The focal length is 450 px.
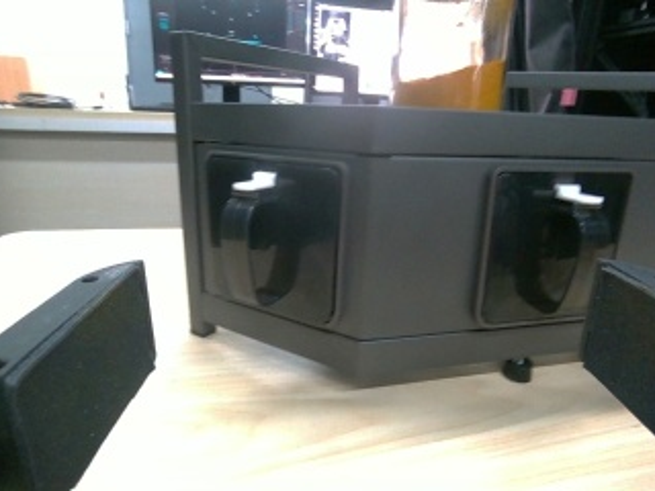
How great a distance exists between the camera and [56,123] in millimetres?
1354

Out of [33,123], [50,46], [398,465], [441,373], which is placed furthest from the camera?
[50,46]

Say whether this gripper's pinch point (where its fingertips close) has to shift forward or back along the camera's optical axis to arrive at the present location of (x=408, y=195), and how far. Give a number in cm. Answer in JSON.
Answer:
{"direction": "forward", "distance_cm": 8.3}

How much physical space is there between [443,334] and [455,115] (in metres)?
0.106

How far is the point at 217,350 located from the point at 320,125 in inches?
5.71

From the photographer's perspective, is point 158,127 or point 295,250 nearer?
point 295,250

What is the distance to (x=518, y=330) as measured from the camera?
0.773ft

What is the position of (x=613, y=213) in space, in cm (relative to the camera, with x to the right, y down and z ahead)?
(14.5, -1.6, 22.7)

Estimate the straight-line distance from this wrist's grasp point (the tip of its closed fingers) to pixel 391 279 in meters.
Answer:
0.095

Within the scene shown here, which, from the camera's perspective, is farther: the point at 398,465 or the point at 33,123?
the point at 33,123

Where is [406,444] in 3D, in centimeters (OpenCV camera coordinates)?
(3.4, 8.7, 19.4)

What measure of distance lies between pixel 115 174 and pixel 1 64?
2234 mm

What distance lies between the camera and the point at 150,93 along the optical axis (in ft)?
5.831

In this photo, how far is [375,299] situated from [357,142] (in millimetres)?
71

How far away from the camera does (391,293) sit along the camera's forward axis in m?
0.208

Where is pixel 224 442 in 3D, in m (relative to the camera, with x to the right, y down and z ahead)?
(-0.044, 0.084, 0.187)

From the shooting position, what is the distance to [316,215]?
0.668 ft

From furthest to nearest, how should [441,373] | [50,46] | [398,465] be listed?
[50,46] > [441,373] > [398,465]

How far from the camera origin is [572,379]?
0.254m

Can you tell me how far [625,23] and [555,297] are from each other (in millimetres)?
1519

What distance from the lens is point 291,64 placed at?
1.025ft

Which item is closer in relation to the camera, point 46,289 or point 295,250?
point 295,250

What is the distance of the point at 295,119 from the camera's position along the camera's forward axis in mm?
199

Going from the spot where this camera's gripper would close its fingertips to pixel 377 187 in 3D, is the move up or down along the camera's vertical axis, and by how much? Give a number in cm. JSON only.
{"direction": "up", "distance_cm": 3.2}

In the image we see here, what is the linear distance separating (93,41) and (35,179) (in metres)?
2.020

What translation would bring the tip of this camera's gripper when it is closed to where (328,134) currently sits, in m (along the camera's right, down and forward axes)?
(-0.007, -0.056, 0.079)

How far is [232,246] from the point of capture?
0.634ft
